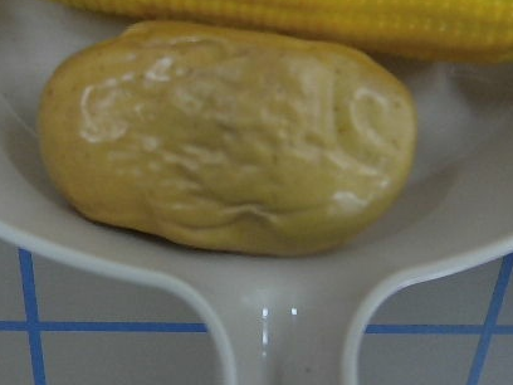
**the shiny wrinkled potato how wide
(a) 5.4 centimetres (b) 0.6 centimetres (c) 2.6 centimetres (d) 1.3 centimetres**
a

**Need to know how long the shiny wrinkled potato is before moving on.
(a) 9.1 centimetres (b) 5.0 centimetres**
a

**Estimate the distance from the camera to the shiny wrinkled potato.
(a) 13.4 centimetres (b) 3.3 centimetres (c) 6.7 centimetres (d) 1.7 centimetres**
a

